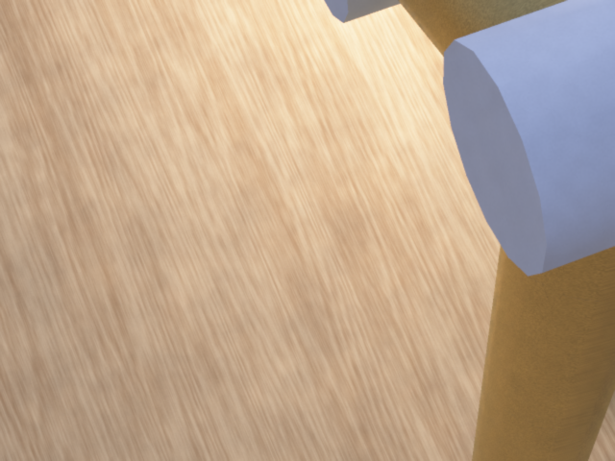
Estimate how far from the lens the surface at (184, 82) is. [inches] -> 46.4 inches.
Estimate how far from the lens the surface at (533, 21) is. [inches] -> 16.3 inches.
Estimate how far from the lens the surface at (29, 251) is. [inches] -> 44.5 inches.
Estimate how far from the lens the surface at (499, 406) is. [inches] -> 24.4 inches.
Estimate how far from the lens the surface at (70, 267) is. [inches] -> 44.3 inches.
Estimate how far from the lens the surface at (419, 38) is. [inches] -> 46.9 inches.
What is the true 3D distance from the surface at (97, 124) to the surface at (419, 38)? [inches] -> 11.6 inches.
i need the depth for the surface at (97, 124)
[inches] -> 45.9 inches.
